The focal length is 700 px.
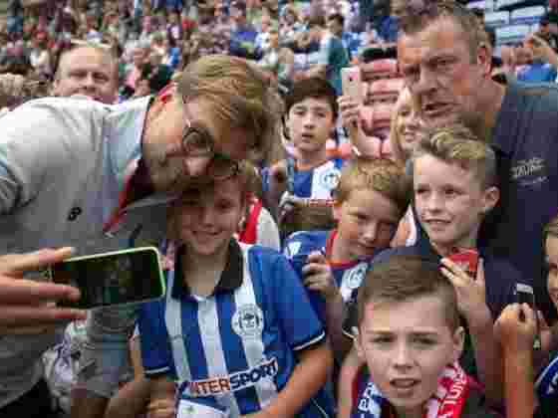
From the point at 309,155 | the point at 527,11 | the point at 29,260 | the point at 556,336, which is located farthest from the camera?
the point at 527,11

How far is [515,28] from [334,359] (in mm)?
10378

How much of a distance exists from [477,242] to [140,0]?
2146cm

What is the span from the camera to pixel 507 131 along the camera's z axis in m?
2.58

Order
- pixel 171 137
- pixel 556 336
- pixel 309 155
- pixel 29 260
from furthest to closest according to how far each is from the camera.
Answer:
pixel 309 155
pixel 556 336
pixel 171 137
pixel 29 260

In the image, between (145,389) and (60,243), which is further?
(145,389)

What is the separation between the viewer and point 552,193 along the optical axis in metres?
2.47

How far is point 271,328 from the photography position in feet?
7.42

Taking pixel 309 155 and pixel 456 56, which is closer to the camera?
pixel 456 56

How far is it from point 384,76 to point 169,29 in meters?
11.9

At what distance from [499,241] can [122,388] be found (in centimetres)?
156

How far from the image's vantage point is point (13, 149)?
1.53 meters

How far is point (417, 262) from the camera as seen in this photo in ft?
6.94

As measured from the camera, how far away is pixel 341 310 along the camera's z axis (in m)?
2.40

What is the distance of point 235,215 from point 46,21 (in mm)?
27510

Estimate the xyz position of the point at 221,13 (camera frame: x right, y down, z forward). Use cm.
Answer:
(-141, -480, 1701)

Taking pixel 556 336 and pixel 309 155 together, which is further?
pixel 309 155

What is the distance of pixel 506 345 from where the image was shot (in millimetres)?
2036

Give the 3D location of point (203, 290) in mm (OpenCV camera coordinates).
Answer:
(-250, 270, 2307)

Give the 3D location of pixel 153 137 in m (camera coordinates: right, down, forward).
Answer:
(-0.32, -0.18, 1.79)

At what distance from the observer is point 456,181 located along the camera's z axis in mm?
2475

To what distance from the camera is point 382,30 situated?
38.2 feet

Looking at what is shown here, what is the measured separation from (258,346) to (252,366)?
66mm
